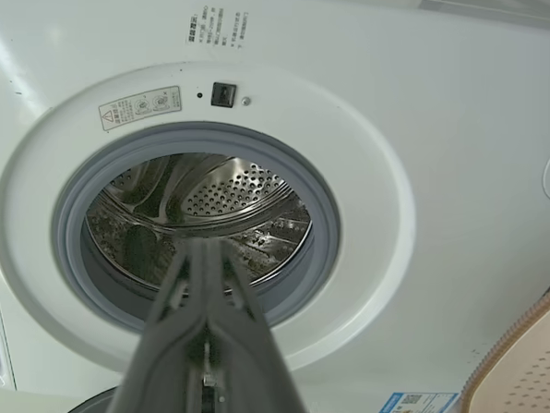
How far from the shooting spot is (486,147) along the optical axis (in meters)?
0.49

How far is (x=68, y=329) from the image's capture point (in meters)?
0.59

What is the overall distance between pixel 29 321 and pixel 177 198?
16.59 inches

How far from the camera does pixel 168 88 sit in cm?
42.0

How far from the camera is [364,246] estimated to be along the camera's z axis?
566mm

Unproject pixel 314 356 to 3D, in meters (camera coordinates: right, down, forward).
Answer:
(0.055, 0.216, 0.664)

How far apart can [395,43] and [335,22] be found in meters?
0.06

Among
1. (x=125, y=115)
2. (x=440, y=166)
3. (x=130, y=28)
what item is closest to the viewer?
(x=130, y=28)

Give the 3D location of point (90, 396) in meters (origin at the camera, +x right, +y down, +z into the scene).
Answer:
(-0.279, 0.291, 0.647)

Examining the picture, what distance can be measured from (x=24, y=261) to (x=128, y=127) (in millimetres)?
224

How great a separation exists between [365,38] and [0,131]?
13.40 inches

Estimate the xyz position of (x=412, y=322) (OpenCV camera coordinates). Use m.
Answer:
(0.181, 0.156, 0.638)

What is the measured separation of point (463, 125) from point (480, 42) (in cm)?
7.8

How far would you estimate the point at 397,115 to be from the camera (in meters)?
0.45

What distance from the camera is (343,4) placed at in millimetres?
385

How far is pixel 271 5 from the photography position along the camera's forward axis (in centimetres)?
37.5

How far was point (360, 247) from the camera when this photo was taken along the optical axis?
0.57 m

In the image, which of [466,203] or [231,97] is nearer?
[231,97]

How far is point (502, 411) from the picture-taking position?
1.895 ft

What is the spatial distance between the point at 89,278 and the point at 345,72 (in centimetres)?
38.2

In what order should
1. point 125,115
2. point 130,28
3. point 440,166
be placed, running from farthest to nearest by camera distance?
point 440,166 > point 125,115 > point 130,28

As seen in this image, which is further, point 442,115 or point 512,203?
point 512,203
